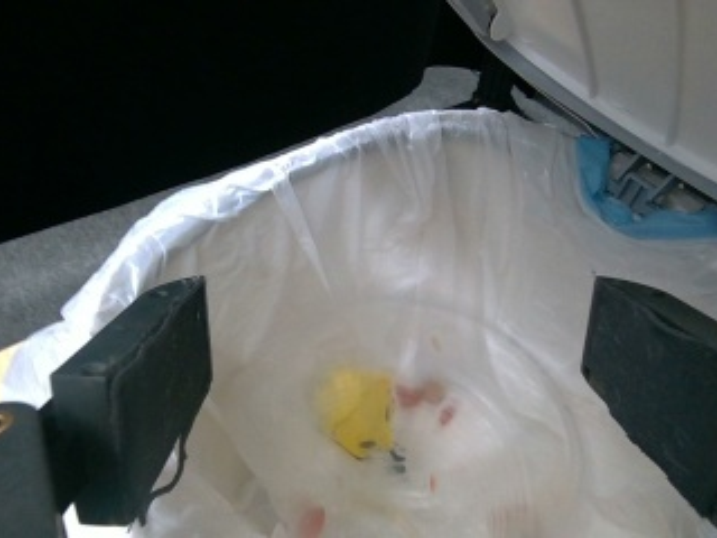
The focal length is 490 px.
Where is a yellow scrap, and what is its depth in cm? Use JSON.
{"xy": [357, 409], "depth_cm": 23.6}
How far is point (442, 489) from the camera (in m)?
0.287
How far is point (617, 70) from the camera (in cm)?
15.3
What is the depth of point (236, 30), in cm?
106.6
